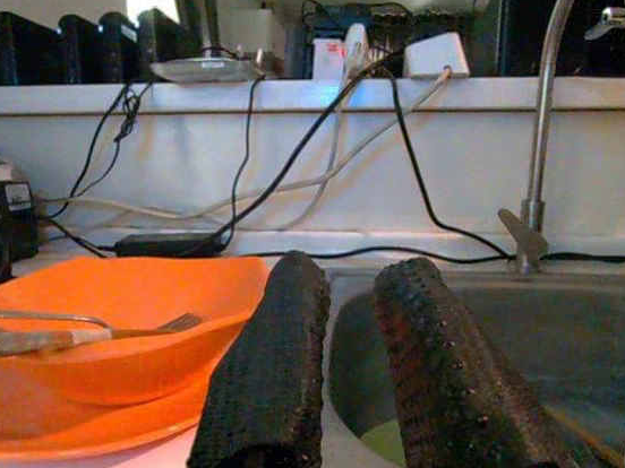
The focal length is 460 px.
Input: If I'm looking through this camera, how far away is pixel [206, 319]? Measure in cm. Just the number.
Output: 33.1
Input: If I'm looking through this camera, how far away is pixel [450, 434]? Measure in cm. Just the number.
Output: 6.3
Input: If I'm looking through this camera, how far away is pixel [160, 222]? Measure in cm. Just the number.
Output: 64.2
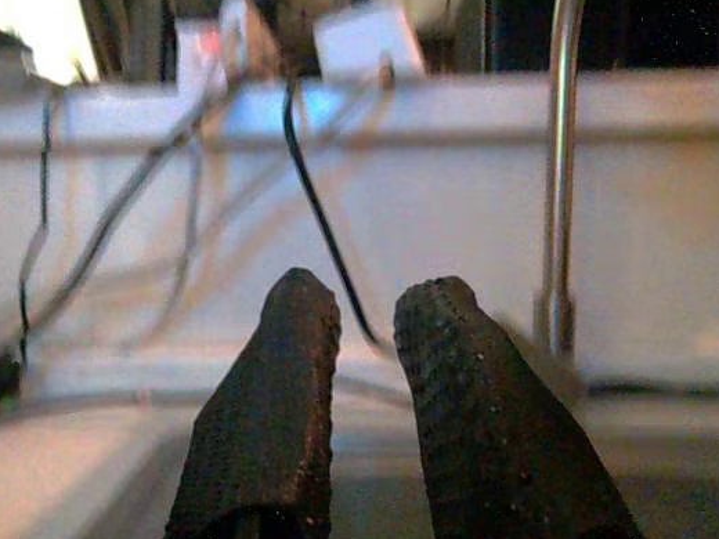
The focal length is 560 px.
Input: If I'm looking through this camera, how far away is pixel [414, 224]? Measure in cm. Just the number.
Output: 40.5
Input: If I'm looking through this camera, how far away is pixel [85, 180]? Measure in cm. Just the number.
Output: 40.4
Input: If I'm looking through this camera, how far away is pixel [252, 206]? Measure in cm. Just the number.
Output: 39.9
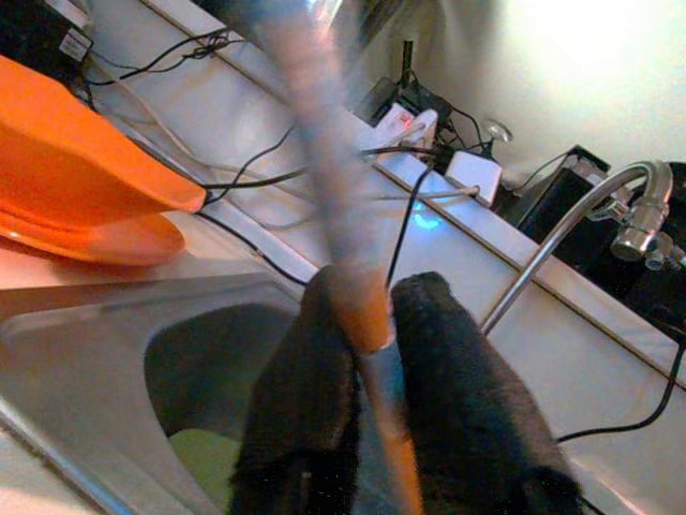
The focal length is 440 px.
Input: If I'm looking through this camera, how far away is pixel [313, 248]? Measure in cm. Just the number.
Output: 60.2
Input: If I'm looking through this camera, how far away is pixel [31, 400]? Measure in cm. Just the number.
Output: 14.4
Input: If I'm looking through this camera, how far away is pixel [653, 185]? Measure in cm. Just the number.
Output: 35.2
